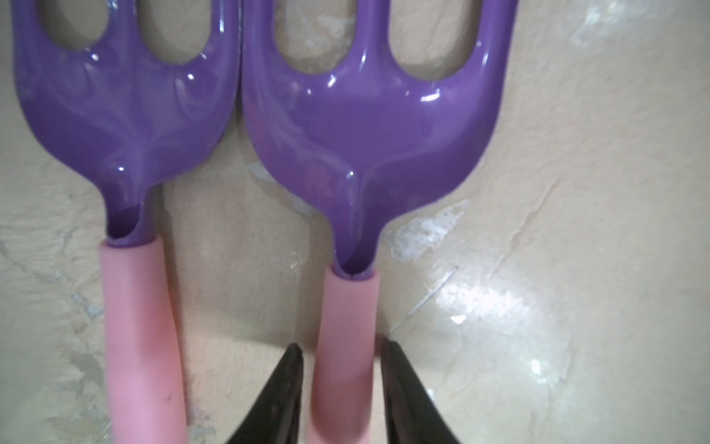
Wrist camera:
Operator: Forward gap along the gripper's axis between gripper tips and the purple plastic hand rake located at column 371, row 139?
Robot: 0.011 meters.
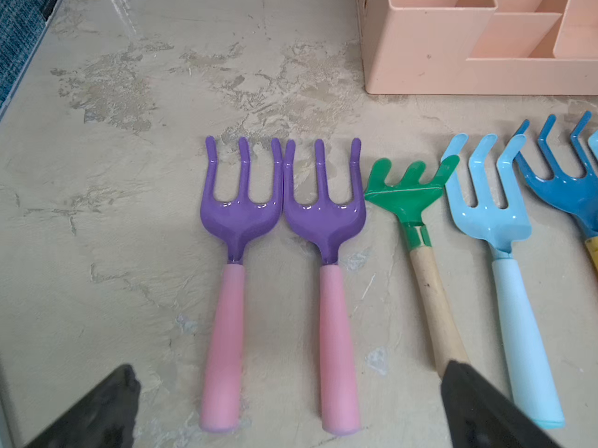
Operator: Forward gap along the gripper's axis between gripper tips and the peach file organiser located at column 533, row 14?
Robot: 0.251 meters.
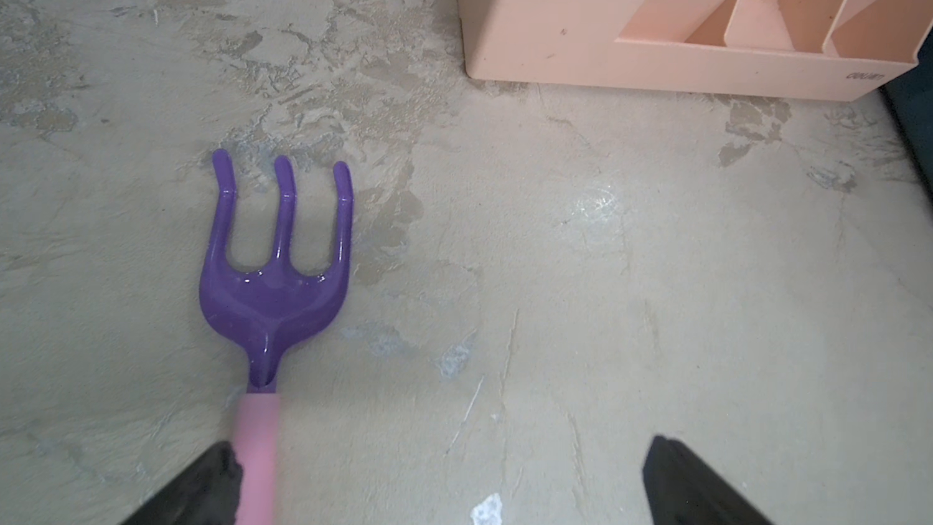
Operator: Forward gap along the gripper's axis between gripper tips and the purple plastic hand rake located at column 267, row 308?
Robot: 0.103 meters.
